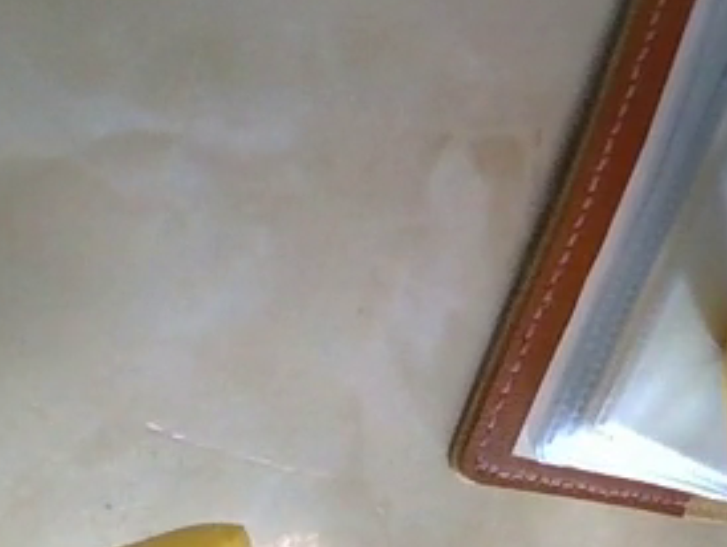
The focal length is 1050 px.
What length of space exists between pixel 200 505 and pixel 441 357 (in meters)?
0.039

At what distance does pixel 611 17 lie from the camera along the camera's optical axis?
0.153 metres

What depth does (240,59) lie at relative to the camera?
123 mm

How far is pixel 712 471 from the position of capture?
0.589 feet

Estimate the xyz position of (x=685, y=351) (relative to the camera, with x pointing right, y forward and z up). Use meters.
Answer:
(0.053, 0.167, -0.013)

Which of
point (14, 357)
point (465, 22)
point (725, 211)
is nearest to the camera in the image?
point (14, 357)

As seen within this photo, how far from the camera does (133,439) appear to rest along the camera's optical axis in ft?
0.423

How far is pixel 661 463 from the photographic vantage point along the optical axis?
0.566ft

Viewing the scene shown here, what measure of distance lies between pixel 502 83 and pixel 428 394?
46 millimetres

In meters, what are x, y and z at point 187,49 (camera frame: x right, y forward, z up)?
(-0.020, 0.120, 0.025)

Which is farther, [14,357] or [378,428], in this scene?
[378,428]

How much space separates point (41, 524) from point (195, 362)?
2.4 cm

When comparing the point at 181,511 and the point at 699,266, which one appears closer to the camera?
the point at 181,511

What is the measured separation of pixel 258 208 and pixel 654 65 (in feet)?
0.214

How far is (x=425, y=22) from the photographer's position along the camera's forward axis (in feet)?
0.445

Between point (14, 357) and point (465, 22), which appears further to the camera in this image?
point (465, 22)

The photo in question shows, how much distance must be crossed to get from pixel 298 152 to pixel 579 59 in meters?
0.048

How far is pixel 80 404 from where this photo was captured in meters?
0.124

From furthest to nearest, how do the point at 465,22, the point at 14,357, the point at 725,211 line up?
the point at 725,211
the point at 465,22
the point at 14,357

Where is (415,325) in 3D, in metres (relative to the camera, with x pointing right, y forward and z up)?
(0.008, 0.148, -0.007)

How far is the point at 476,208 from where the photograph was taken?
5.85 inches

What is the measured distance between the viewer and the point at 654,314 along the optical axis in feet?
0.529

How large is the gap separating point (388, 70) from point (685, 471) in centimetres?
9.0
